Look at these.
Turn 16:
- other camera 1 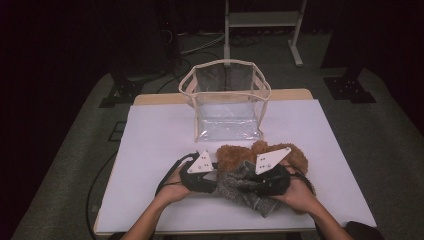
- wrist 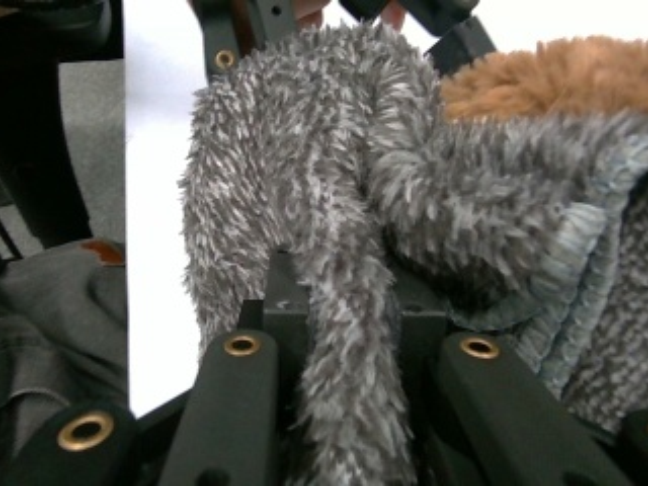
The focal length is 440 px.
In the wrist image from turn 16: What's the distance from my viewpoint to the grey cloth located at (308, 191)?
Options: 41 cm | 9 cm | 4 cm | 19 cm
9 cm
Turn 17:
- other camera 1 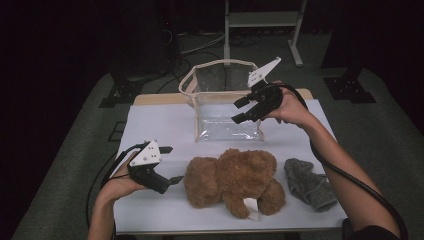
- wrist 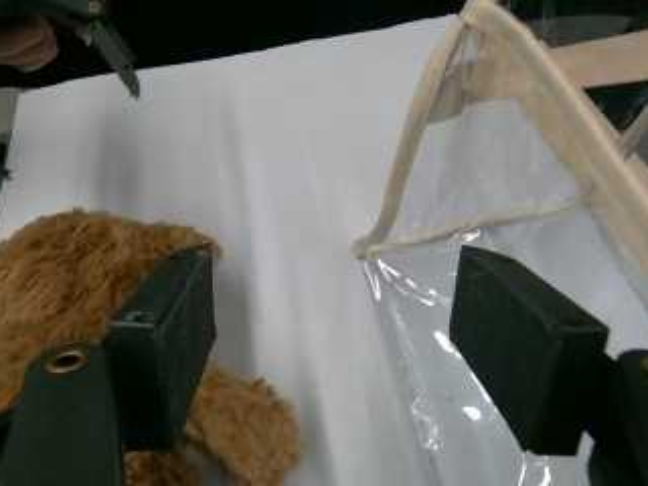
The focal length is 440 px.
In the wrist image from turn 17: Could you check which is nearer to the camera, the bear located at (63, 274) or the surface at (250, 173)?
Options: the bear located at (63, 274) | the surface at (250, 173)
the bear located at (63, 274)
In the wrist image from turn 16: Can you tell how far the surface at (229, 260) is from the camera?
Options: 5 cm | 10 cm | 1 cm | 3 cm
10 cm
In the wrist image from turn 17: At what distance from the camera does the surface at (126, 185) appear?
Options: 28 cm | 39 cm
39 cm
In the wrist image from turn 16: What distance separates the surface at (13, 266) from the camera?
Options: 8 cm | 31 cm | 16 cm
31 cm
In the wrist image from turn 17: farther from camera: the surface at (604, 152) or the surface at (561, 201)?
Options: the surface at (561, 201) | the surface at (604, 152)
the surface at (561, 201)
